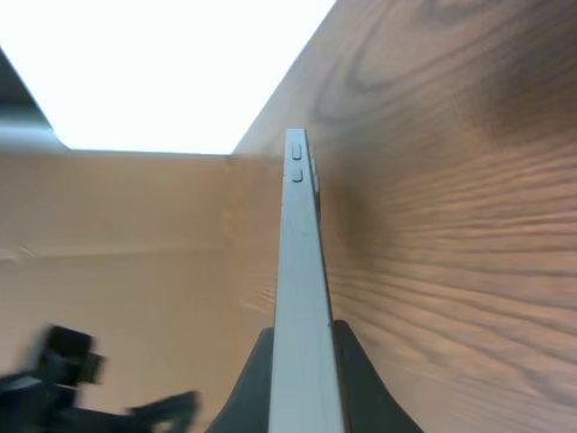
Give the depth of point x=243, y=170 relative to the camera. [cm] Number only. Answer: 74.4
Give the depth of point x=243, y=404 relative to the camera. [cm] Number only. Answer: 6.2
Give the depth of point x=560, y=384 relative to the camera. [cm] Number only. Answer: 18.4
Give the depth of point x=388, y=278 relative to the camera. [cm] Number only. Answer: 31.4
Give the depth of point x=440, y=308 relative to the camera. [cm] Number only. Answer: 26.0
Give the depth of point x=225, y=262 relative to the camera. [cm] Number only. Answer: 85.2
